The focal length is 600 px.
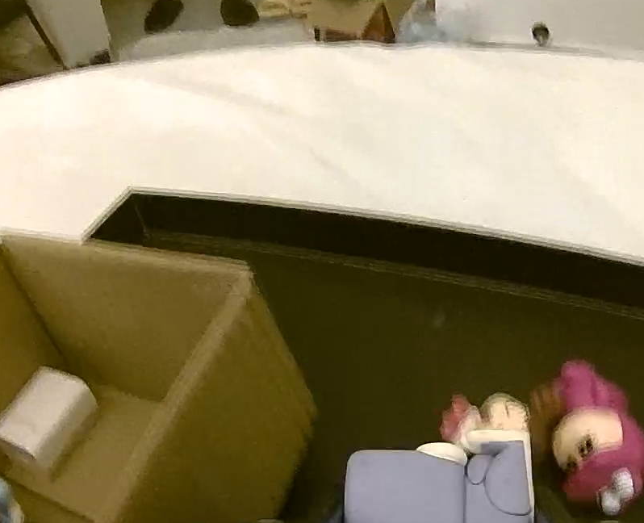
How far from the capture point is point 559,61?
498 millimetres

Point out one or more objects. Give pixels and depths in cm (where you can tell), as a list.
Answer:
- small pale doll (490, 414)
- pink-haired doll (599, 446): 20.8 cm
- tray floor (391, 346): 30.4 cm

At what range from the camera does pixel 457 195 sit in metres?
0.38

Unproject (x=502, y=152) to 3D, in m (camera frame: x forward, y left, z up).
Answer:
(0.409, -0.124, 0.079)

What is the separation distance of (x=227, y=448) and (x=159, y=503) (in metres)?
0.04

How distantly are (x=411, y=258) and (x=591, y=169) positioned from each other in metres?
0.15

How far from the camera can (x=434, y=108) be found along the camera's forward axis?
465mm

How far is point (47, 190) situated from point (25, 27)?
1474 millimetres

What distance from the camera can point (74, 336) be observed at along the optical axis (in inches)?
11.26

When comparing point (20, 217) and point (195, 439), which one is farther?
point (20, 217)

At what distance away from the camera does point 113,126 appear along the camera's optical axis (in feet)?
1.79

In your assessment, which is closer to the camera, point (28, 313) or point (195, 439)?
point (195, 439)

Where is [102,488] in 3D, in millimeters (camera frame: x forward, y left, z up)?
(258, 108, -101)

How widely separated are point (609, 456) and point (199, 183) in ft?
1.12

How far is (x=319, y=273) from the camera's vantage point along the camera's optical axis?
0.35 m

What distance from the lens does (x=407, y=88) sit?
496 mm

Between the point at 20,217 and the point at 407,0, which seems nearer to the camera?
the point at 20,217

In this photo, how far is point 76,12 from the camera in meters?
1.76
